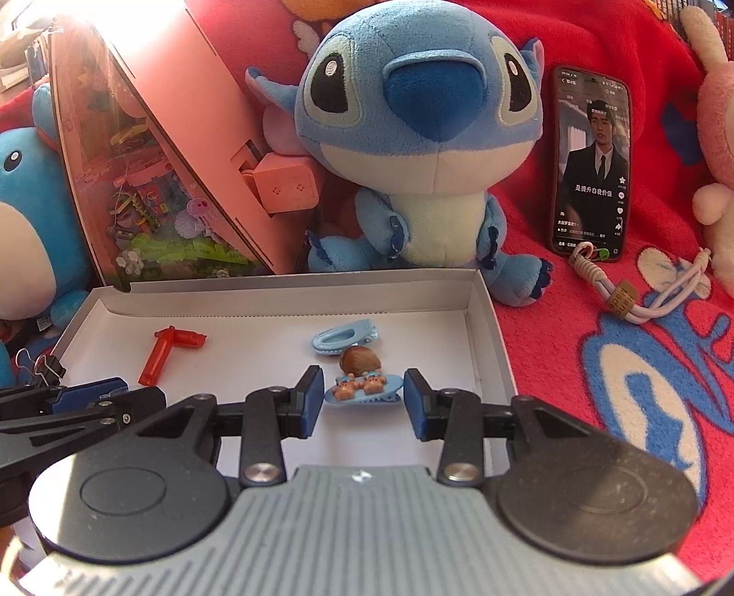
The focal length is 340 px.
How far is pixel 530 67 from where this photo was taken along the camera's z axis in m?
0.188

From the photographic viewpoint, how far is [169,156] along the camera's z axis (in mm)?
158

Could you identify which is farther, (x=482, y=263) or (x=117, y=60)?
(x=482, y=263)

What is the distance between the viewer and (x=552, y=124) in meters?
0.221

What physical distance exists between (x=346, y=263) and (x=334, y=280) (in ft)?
0.040

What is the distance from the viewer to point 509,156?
166 millimetres

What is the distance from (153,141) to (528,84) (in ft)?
0.736

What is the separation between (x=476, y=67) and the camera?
123 mm

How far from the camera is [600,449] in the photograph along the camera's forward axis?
0.054 metres

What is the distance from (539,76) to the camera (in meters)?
0.202

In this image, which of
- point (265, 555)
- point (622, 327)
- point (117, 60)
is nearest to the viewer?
point (265, 555)

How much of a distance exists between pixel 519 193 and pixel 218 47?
271 millimetres

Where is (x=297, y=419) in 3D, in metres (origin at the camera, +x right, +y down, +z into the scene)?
(-0.019, 0.036, 0.092)

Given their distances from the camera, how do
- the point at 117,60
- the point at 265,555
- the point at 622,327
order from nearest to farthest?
1. the point at 265,555
2. the point at 117,60
3. the point at 622,327

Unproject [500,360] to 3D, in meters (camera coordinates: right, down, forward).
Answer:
(0.065, 0.032, 0.151)

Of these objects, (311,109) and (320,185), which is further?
(320,185)

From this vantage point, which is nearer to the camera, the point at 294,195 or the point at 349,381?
the point at 349,381

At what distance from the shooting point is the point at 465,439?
0.226 ft

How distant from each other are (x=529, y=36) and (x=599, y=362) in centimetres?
24.8

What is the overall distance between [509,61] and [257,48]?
0.188m

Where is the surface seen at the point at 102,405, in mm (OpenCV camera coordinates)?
(-116, 50, 113)

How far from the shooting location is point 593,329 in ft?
0.622

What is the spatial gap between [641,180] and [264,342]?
35.2cm
